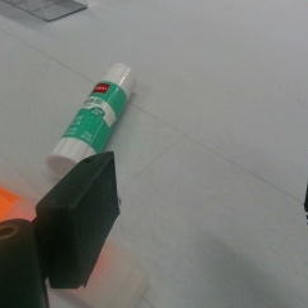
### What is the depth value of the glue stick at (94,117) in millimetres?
173

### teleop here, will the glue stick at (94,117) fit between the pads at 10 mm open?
no

